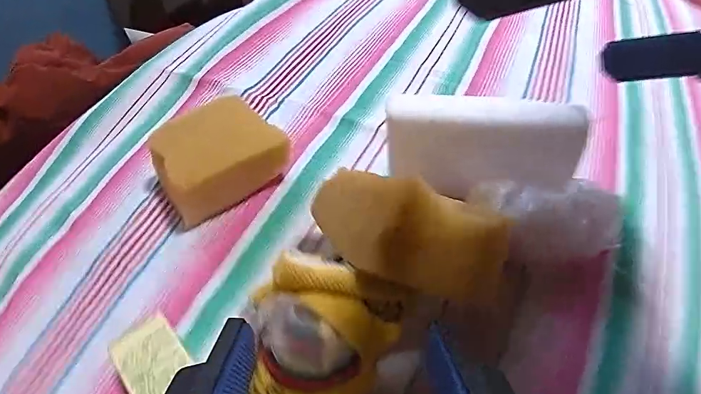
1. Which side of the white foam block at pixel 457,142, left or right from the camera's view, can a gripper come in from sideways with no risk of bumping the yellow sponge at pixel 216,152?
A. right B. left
A. right
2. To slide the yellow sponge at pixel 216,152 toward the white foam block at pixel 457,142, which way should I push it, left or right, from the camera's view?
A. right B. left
A. right
